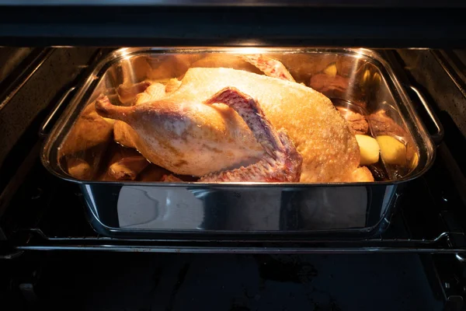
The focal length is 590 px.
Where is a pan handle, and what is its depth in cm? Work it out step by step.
Position in the image: (432, 117)
Endpoints: (412, 85), (441, 141)
Apparent size = √((441 − 412)² + (141 − 85)²) = 63 px
True size ≈ 6.1 cm
Depth = focal length × true size / apparent size = 590 × 6.1 / 63 = 57.1 cm
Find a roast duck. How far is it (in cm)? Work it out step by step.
Position in the image: (239, 127)
Endpoints: (95, 109), (358, 146)
Apparent size = √((358 − 95)² + (146 − 109)²) = 266 px
True size ≈ 26.9 cm
Depth = focal length × true size / apparent size = 590 × 26.9 / 266 = 59.7 cm
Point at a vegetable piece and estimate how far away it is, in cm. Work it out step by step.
Position in the image: (368, 149)
Endpoints: (363, 135), (372, 163)
Apparent size = √((372 − 363)² + (163 − 135)²) = 29 px
True size ≈ 3.3 cm
Depth = focal length × true size / apparent size = 590 × 3.3 / 29 = 67.1 cm
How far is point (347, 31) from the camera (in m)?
0.43
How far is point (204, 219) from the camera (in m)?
0.56
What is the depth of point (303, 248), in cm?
56.4
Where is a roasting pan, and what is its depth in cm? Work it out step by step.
Position in the image: (246, 200)
Endpoints: (44, 162), (432, 144)
Apparent size = √((432 − 44)² + (162 − 144)²) = 388 px
True size ≈ 37.8 cm
Depth = focal length × true size / apparent size = 590 × 37.8 / 388 = 57.5 cm
